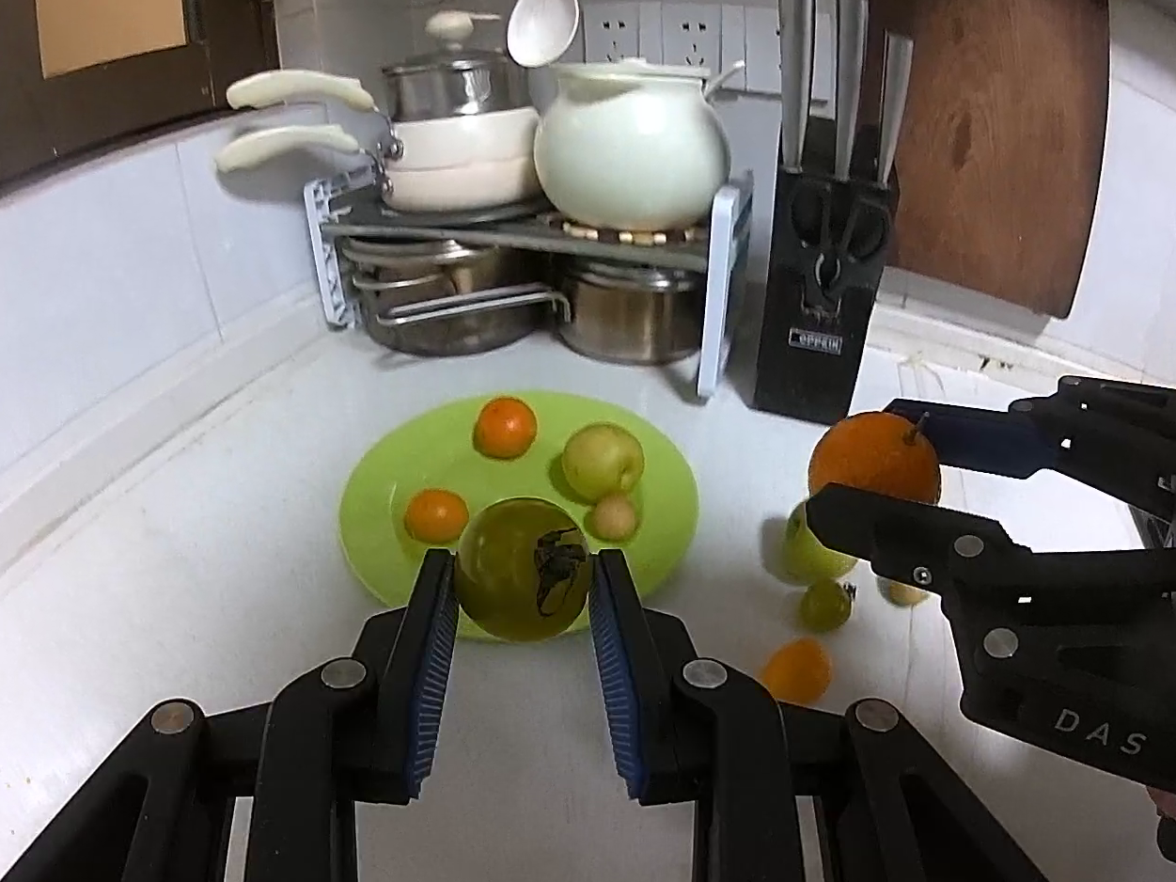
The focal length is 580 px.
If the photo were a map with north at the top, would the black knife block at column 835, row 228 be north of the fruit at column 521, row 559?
yes
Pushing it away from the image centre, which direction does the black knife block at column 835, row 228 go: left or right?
right
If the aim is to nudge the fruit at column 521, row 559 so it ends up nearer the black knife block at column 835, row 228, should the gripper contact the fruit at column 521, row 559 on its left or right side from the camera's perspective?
left
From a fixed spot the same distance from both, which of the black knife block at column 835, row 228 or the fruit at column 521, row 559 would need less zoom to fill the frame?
the black knife block
